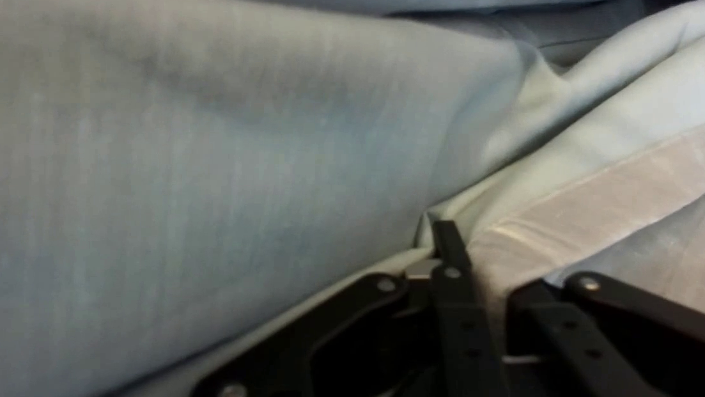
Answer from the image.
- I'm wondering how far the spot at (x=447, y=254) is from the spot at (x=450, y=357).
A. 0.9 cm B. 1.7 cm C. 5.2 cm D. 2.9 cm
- C. 5.2 cm
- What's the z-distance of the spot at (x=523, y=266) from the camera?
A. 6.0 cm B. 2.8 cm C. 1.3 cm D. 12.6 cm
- D. 12.6 cm
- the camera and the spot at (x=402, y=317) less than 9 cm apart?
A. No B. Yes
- A. No
